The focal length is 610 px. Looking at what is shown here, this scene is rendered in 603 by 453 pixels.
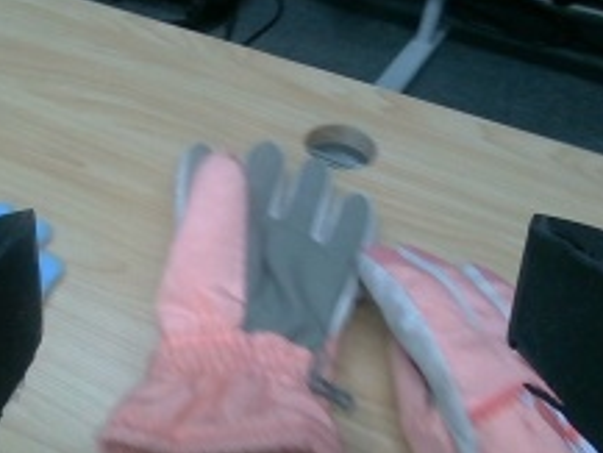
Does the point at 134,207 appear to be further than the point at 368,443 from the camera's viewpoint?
Yes

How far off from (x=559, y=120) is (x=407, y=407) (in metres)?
1.46

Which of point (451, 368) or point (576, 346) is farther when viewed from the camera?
point (451, 368)

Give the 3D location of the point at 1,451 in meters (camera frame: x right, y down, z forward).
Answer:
(-0.131, 0.099, 0.247)

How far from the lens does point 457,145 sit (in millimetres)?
442

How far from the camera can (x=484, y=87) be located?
1634 millimetres

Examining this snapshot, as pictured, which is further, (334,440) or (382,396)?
(382,396)

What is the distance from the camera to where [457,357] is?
25.2 cm

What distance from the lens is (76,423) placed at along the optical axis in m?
0.26

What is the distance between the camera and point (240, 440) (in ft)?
0.71

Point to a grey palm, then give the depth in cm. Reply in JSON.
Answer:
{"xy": [254, 315], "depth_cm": 26.9}

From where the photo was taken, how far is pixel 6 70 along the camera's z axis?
444 millimetres

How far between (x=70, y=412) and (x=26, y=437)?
0.02 metres

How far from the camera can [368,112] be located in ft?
1.50

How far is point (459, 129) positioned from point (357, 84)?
8.5cm

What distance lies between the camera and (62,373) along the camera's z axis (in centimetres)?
27.7

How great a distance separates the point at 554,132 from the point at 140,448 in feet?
4.89

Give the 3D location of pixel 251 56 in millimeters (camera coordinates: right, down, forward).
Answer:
(-42, -139, 494)
